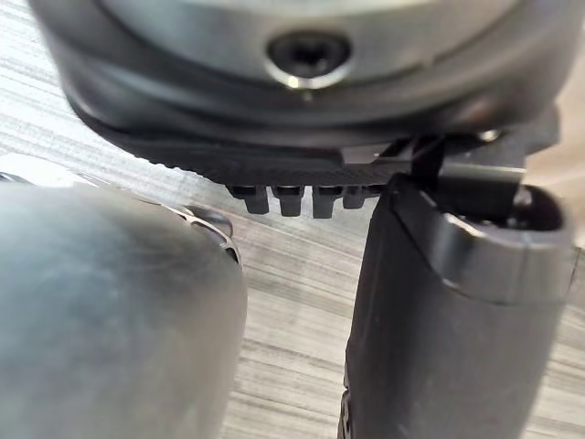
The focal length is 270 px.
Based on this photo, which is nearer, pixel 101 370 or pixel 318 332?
pixel 101 370

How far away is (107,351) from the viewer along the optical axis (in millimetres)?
104

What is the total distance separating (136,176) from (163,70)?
577mm

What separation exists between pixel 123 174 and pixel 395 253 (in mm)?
605

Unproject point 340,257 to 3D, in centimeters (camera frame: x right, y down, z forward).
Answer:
(8.2, 5.2, 61.9)

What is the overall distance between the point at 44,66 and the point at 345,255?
2.301 feet

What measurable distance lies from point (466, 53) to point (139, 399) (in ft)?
0.496

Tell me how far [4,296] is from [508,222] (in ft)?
0.460

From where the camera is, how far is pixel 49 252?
108 millimetres

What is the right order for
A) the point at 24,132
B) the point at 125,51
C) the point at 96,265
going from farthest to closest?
the point at 24,132, the point at 96,265, the point at 125,51

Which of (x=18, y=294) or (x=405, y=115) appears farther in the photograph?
(x=18, y=294)

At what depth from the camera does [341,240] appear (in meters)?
0.618

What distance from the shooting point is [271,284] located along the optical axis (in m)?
0.587

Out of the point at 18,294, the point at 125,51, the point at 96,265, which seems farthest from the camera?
the point at 96,265

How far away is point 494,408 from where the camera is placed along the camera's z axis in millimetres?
48

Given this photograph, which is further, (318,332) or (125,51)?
(318,332)

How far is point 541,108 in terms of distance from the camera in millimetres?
48

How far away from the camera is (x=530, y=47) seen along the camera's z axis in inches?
1.47

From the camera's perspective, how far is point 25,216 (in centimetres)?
11.6

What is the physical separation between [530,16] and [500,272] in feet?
0.118

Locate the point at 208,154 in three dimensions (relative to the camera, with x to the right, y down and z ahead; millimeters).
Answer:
(-22, -19, 63)

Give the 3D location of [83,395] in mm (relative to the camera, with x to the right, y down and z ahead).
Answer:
(-72, 53, 88)

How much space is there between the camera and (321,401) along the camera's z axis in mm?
619
